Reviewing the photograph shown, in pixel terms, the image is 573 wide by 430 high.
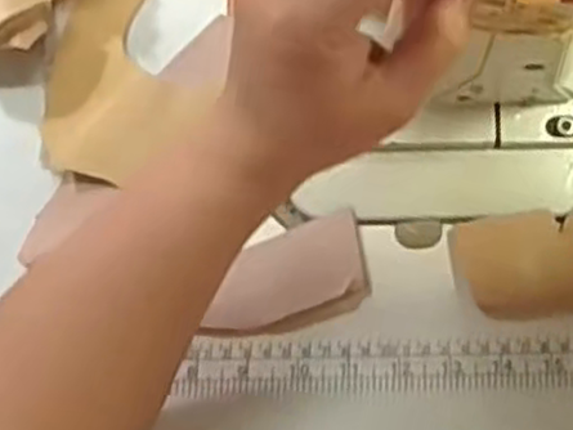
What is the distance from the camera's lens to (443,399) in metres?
0.447

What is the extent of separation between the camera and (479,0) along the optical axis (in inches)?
14.11

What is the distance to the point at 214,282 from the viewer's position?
38.4 centimetres

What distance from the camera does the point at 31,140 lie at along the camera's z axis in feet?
1.733

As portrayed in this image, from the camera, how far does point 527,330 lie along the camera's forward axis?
0.452 meters

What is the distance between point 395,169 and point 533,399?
0.138 m

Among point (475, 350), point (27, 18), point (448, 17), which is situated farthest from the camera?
point (27, 18)

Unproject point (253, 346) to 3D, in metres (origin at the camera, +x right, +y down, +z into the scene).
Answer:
(-0.016, 0.067, 0.469)

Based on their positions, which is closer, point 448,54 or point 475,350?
point 448,54

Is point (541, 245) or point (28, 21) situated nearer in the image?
point (541, 245)

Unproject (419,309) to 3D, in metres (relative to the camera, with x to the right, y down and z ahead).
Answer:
(0.068, 0.049, 0.464)

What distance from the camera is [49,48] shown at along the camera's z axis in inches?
21.33

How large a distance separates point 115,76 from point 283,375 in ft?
0.622

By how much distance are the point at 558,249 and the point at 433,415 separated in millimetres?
107

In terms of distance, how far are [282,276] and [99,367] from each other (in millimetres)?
129

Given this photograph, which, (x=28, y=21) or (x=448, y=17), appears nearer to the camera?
(x=448, y=17)

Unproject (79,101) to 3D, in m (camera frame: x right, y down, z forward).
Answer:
(-0.111, -0.062, 0.517)

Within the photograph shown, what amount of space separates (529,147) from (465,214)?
5.0 cm

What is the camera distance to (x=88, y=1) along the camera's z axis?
0.550 meters

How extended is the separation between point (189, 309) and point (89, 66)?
0.201 m

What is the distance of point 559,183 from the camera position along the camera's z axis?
46.9cm

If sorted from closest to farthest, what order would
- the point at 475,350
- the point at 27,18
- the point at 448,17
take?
the point at 448,17 → the point at 475,350 → the point at 27,18

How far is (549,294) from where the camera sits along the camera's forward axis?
455 millimetres
